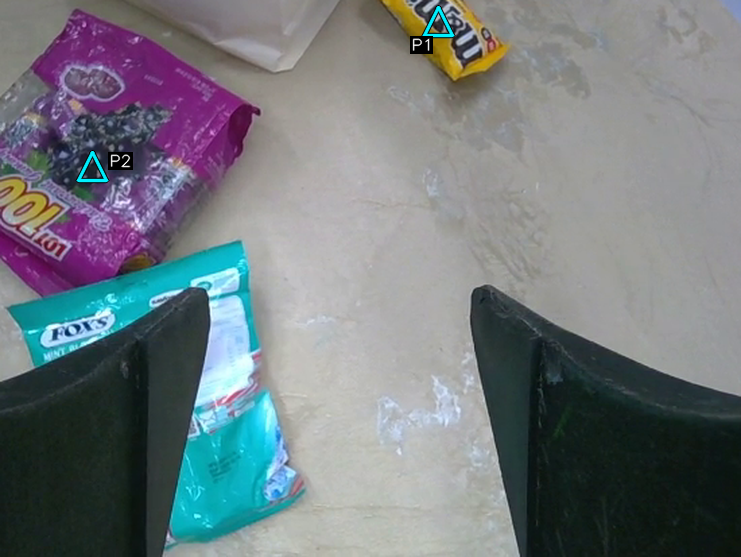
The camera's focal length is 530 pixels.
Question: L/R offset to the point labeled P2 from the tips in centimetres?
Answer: left 15

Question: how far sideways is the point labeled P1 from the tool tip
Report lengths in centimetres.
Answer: right 8

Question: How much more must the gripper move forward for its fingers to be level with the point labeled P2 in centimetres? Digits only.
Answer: 16

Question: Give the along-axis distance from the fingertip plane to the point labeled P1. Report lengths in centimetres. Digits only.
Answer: 31

